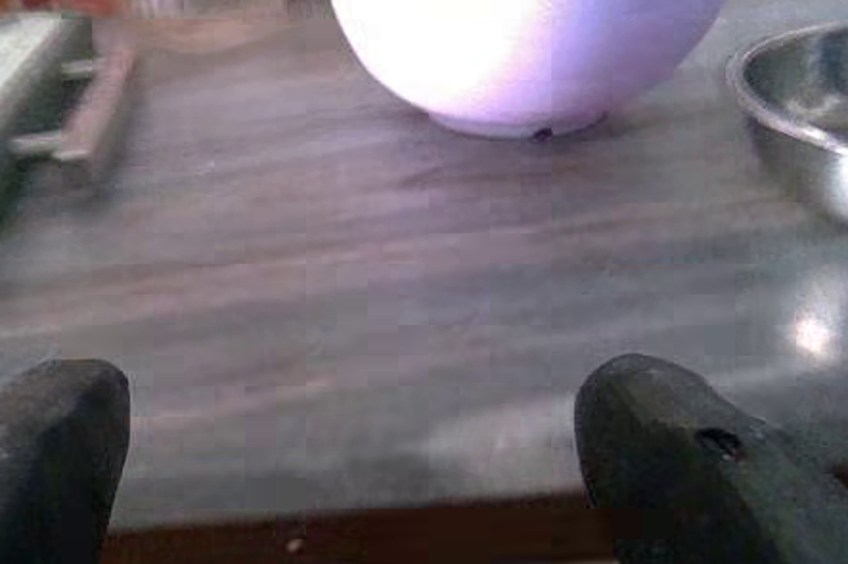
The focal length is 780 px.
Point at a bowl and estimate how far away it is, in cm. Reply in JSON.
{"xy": [527, 12], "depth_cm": 20.5}
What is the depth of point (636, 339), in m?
0.169
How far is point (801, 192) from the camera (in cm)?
20.2
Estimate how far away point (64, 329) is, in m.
0.190
